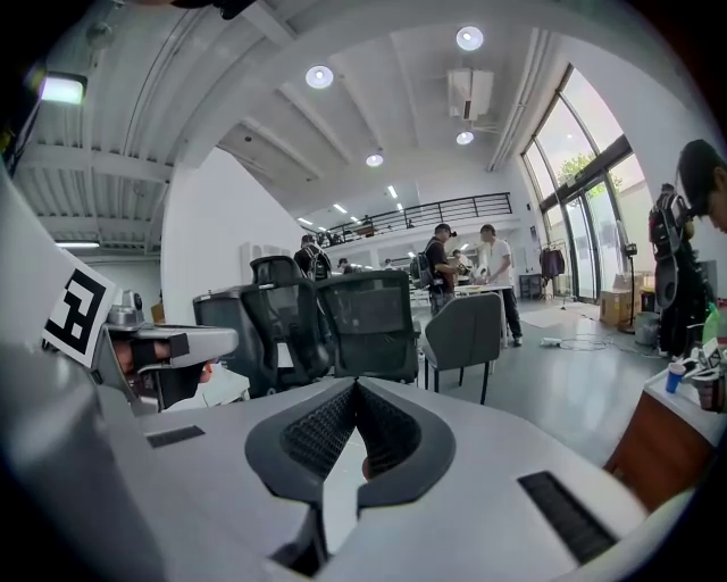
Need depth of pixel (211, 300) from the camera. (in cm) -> 112.4 cm, roughly.
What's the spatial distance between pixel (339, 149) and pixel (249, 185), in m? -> About 3.141 m.
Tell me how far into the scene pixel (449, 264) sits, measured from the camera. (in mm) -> Maybe 1796 mm.
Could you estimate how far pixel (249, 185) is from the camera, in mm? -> Its depth is about 2398 mm.
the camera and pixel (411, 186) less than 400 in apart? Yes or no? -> Yes.
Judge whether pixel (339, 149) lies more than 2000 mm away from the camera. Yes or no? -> Yes.
